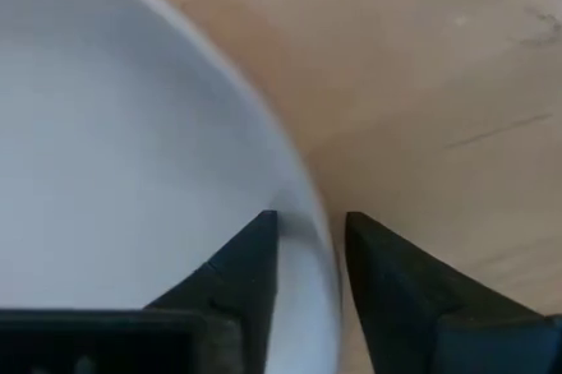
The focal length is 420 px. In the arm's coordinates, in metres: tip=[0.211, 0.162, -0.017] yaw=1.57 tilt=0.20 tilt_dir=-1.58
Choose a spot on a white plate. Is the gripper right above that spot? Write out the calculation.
White plate: at (81, 149)
Spot straight below the gripper: (319, 229)
Error right in the image: about -0.066 m
Error up in the image: about 0.019 m
Image right, in the arm's axes = (cos(yaw), sin(yaw)) = (cos(1.57), sin(1.57)) = (0.001, 1.000)
Image up, in the arm's axes = (-sin(yaw), cos(yaw)) = (-1.000, 0.001)
Move = error right * image right + error up * image up = -0.066 * (0.001, 1.000) + 0.019 * (-1.000, 0.001) = (-0.019, -0.066) m
New position = tip + move = (0.211, 0.162) + (-0.019, -0.066) = (0.192, 0.096) m
Distance to move = sqrt((-0.019)^2 + (-0.066)^2) = 0.069 m
Lined up (within 0.02 m)? 0.069 >= 0.02, so no
